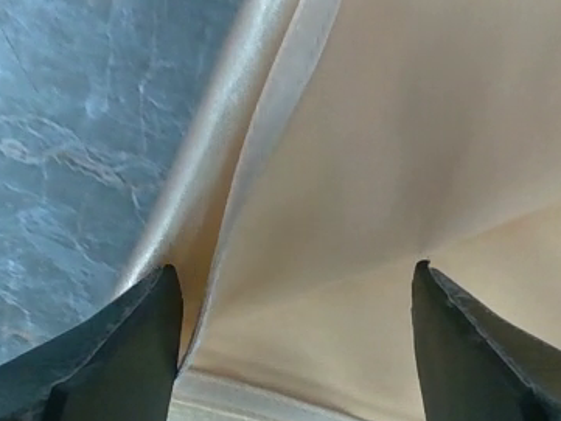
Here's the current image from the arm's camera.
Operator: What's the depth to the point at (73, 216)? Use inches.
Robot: 6.2
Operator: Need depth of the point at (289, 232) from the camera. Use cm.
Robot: 16.0
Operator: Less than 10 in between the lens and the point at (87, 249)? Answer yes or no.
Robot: yes
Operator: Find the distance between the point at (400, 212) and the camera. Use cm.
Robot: 16.1
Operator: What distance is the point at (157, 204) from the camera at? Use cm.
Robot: 15.8
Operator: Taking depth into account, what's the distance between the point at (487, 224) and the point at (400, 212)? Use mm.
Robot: 23
